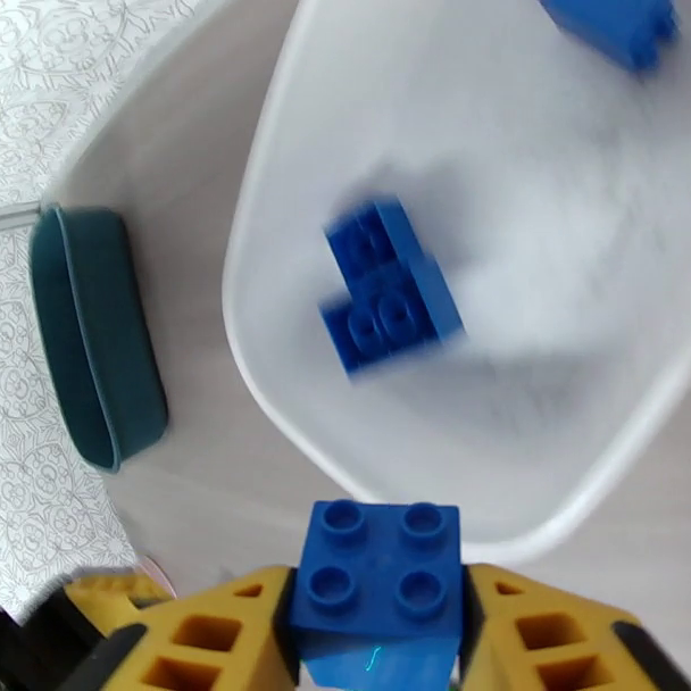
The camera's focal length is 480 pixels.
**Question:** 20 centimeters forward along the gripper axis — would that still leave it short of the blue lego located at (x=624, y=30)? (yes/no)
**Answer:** no

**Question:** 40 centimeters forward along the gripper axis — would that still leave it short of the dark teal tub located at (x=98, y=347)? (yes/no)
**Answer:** no

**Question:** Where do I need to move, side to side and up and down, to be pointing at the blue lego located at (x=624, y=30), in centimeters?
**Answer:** 7.4 centimeters right / 12.6 centimeters up

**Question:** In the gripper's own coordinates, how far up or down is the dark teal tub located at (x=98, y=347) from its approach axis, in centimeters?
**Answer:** 5.9 centimeters down

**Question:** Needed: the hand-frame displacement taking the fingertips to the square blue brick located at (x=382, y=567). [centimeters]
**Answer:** 0.3 centimeters left / 1.2 centimeters up / 0.3 centimeters back

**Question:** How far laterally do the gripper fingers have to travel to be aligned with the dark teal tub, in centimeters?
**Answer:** 22.3 centimeters left

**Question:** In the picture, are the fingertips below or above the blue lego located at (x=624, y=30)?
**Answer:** below

